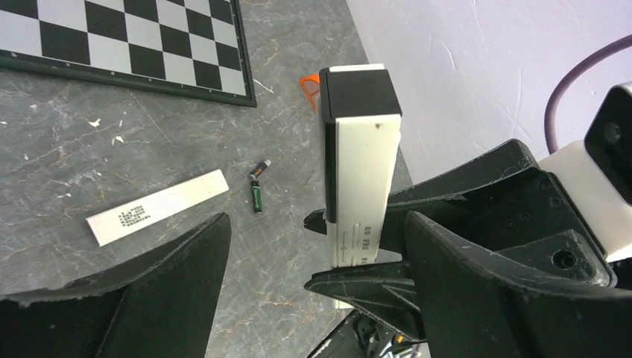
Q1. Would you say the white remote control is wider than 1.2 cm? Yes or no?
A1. Yes

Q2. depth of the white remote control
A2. 10.1 cm

